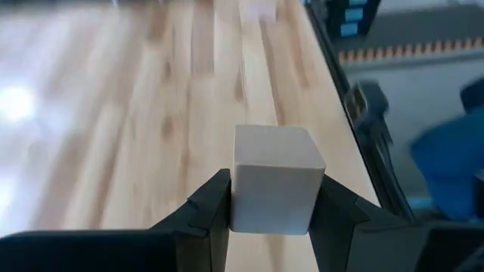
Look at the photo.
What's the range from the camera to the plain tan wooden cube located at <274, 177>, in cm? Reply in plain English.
The camera is separated from the plain tan wooden cube located at <274, 177> by 7.8 cm.
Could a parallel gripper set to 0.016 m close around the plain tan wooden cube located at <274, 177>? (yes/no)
no
